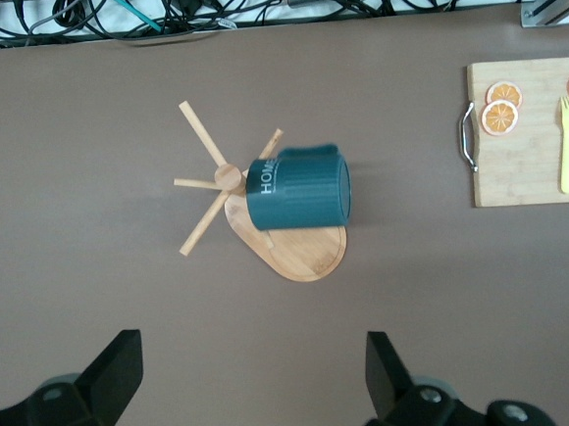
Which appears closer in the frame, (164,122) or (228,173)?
(228,173)

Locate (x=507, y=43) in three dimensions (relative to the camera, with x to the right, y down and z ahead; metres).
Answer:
(0.375, -0.285, 0.638)

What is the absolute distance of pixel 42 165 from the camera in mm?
622

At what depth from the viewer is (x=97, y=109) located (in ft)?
2.048

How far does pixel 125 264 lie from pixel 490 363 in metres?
0.631

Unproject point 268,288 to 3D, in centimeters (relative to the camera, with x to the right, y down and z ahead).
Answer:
(-2.7, 12.5, 63.1)

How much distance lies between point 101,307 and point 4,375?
0.646 feet

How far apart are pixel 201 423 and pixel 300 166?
496 millimetres

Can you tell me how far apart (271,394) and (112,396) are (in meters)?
0.560

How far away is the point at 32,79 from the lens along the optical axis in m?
0.621

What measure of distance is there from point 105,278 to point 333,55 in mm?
532

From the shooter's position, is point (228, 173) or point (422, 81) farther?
point (422, 81)

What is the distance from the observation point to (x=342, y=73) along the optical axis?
0.635 meters

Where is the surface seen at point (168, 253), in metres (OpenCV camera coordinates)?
(-0.193, 0.067, 0.627)

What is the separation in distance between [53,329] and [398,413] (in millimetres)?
680

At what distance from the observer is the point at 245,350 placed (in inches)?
24.79

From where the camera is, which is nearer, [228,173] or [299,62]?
[228,173]

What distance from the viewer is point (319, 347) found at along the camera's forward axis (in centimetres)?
63.3

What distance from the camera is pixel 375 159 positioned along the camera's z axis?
25.04 inches

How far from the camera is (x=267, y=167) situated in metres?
0.377

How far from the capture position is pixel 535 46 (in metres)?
0.639
